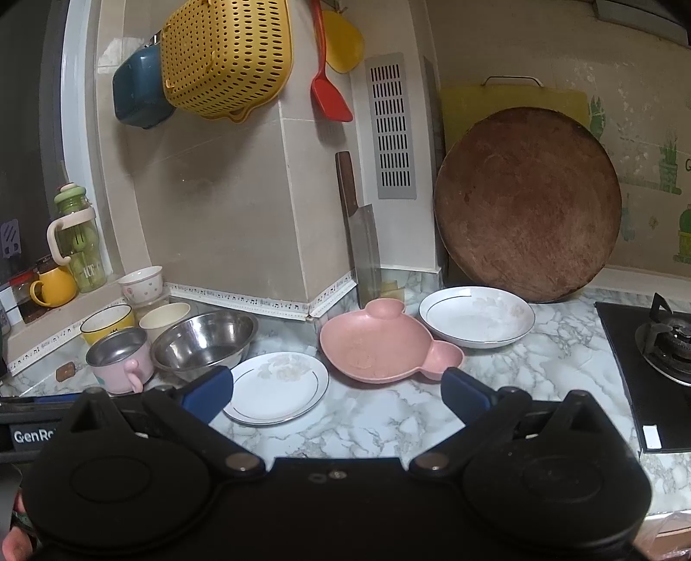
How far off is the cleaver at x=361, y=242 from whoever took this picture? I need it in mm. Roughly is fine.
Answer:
602
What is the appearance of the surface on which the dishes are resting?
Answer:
The dishes rest on a white countertop with a grey, marble-like pattern.
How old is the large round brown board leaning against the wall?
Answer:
The age of the board cannot be determined from the photo.
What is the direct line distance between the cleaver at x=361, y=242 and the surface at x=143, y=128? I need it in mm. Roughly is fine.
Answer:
541
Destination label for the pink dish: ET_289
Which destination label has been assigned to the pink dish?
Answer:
ET_289
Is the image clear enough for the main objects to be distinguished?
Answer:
Yes, the main objects are clear enough to be distinguished.
